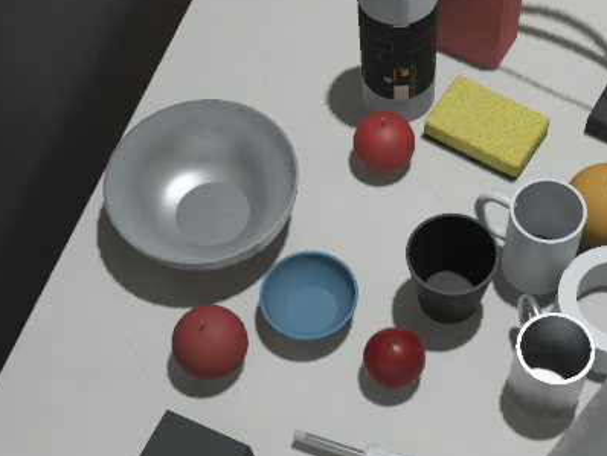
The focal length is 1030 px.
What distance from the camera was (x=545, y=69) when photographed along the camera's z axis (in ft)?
3.614

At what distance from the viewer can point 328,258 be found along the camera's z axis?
3.176 feet

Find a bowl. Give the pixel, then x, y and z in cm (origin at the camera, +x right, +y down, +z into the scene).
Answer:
[308, 296], at (0.5, 6.5, 98.2)

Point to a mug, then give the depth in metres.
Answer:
[551,359], 0.926 metres

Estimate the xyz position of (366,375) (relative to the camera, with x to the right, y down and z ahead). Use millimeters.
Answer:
(58, 136, 939)

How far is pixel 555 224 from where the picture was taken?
3.175ft

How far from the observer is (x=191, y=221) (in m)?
1.037

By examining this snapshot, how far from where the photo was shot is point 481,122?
1.039 meters

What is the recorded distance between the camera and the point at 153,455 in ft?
2.900

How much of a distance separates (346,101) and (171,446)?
0.418 meters

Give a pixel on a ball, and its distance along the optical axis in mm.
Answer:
(394,359), 887 mm

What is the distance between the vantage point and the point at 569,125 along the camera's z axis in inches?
41.80

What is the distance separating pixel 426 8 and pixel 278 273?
0.917ft

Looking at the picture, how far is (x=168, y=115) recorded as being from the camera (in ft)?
3.395

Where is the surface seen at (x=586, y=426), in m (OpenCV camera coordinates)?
(0.159, 0.111, 0.564)
